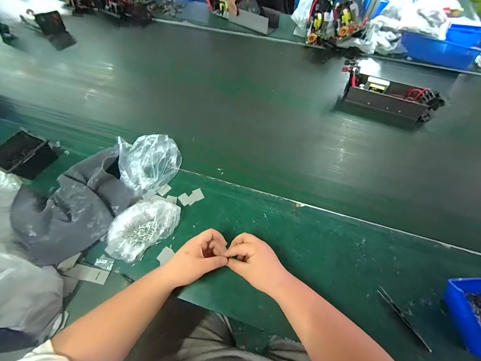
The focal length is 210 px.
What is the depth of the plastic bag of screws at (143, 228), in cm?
48.2
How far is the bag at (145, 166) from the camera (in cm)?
56.7
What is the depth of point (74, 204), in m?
0.47
